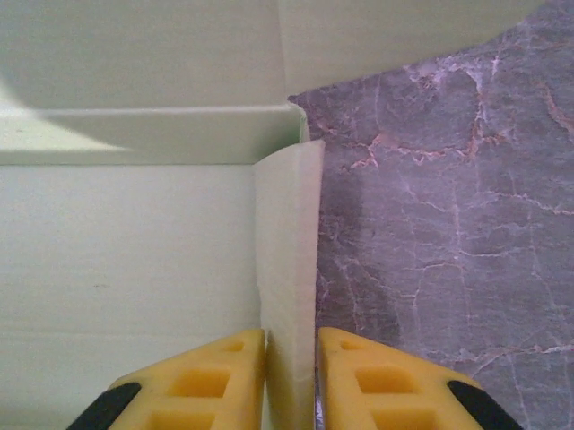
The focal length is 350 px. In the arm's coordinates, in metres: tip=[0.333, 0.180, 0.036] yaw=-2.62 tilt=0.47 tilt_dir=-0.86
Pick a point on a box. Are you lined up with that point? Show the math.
Box: pixel (140, 260)
Where the gripper would land: (292, 343)
Error right in the image ≈ -0.051 m
Error up in the image ≈ 0.020 m
Image right, in the arm's axes = (cos(yaw), sin(yaw)) = (cos(-2.62), sin(-2.62)) = (-0.867, -0.498)
Image up, in the arm's axes = (-sin(yaw), cos(yaw)) = (0.498, -0.867)
Move = error right × image right + error up × image up = -0.051 × (-0.867, -0.498) + 0.020 × (0.498, -0.867) = (0.054, 0.008) m
New position = tip + move = (0.333, 0.180) + (0.054, 0.008) = (0.387, 0.188) m
Distance to move = √(0.054² + 0.008²) = 0.055 m
Lined up (within 0.02 m)? 0.055 ≥ 0.02, so no
